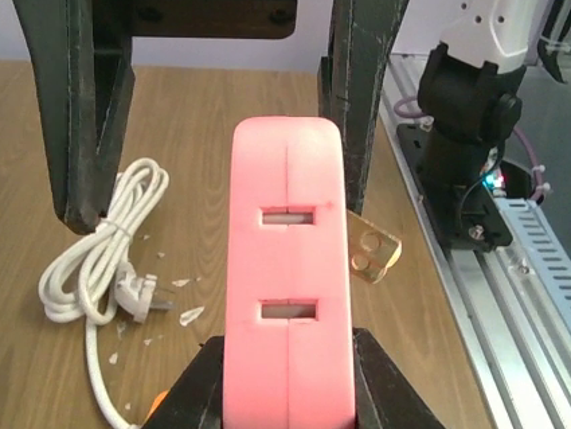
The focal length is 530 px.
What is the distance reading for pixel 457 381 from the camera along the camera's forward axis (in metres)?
0.387

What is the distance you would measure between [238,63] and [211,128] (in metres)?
0.210

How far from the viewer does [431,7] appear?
2.474 feet

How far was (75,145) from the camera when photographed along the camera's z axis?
4.33 inches

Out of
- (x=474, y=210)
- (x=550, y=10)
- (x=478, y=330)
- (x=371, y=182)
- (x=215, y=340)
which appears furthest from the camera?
(x=550, y=10)

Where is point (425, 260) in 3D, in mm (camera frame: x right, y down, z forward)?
(125, 40, 476)

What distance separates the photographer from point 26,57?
743 millimetres

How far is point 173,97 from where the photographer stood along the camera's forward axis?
654 millimetres

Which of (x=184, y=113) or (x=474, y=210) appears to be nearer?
(x=474, y=210)

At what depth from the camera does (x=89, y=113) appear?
11.6cm

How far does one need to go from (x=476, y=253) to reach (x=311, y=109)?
10.91 inches

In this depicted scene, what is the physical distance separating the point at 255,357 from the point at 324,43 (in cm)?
75.0

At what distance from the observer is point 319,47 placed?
0.776m

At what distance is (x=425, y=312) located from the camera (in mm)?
432

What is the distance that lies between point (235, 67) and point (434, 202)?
15.80 inches

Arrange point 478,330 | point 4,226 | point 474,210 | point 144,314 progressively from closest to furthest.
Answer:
point 144,314 → point 478,330 → point 4,226 → point 474,210

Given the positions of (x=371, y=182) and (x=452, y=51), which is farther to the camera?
(x=371, y=182)

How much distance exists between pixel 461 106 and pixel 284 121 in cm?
41.3

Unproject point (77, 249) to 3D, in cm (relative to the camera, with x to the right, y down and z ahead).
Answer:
(-15.9, 2.6, 40.5)

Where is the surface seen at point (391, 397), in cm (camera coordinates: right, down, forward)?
(1.4, 2.4, 7.0)

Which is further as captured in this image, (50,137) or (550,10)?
(550,10)

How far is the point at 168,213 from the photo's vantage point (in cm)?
49.5

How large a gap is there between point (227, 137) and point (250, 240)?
1.730ft
